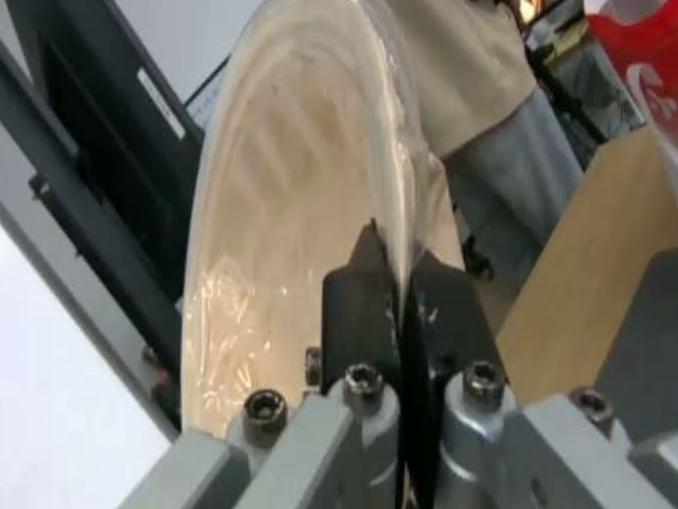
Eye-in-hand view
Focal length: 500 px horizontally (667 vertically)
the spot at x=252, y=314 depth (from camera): 21.4cm
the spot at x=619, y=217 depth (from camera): 78.1cm
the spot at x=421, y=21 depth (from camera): 112.1cm
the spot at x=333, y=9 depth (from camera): 16.1cm
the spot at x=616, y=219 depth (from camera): 78.9cm
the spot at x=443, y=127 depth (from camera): 116.7cm
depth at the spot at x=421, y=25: 112.5cm
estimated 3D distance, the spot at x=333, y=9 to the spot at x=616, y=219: 77.4cm
